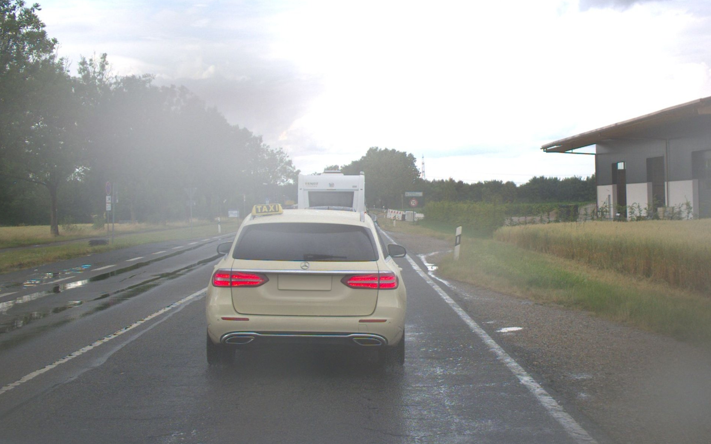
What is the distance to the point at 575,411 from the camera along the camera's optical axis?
32.1 feet

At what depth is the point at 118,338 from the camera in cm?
1459

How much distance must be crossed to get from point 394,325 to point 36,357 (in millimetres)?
4072

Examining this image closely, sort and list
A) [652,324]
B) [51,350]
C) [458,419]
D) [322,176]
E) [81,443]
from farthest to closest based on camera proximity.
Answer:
[322,176] → [652,324] → [51,350] → [458,419] → [81,443]

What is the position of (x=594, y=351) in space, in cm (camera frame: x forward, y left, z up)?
(1440, -267, -143)

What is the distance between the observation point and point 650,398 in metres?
10.9

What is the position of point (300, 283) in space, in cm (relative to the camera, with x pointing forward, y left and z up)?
(1086, 47, -52)

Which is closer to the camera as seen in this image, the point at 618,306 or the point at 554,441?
the point at 554,441

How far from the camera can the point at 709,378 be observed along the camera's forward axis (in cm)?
1262

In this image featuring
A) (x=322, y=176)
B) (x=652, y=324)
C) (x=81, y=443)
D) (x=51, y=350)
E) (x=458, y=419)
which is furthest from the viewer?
(x=322, y=176)

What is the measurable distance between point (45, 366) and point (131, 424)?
11.7ft

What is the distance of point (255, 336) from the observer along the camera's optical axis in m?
10.8

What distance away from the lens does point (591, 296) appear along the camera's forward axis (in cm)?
2066

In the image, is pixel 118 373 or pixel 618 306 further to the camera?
pixel 618 306

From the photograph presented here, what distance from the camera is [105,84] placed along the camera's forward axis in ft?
257

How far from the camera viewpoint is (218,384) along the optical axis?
35.4ft

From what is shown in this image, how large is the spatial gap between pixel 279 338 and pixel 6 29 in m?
47.7

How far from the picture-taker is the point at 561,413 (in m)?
9.48

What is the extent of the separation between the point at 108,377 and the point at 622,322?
8.70m

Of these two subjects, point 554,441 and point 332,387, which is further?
point 332,387

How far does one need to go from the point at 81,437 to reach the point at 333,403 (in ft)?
9.11

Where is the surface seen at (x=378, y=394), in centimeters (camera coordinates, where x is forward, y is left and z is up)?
(1062, -19, -141)

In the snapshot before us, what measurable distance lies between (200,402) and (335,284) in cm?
152
